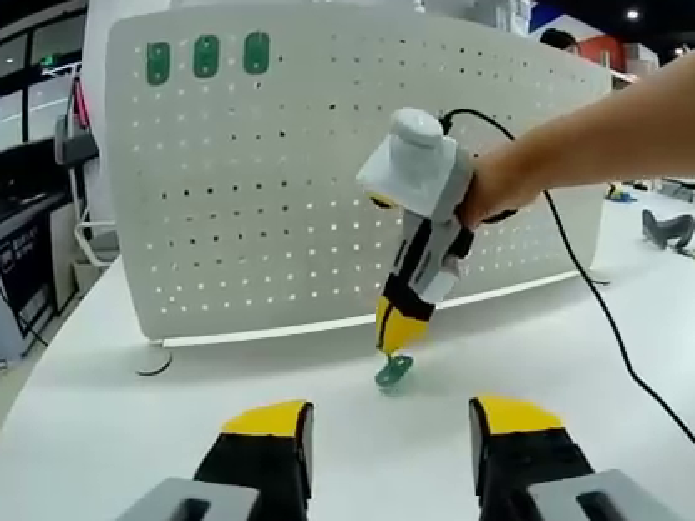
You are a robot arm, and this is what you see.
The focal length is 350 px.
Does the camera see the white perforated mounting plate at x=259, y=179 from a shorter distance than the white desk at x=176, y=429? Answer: No.
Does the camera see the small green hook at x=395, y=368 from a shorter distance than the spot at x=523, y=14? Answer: Yes.
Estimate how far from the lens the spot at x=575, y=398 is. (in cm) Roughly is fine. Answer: About 27 cm.
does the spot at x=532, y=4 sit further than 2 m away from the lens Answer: Yes.
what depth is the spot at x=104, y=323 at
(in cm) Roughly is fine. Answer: About 42 cm.
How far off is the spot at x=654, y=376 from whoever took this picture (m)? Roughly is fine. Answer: About 0.27 m.
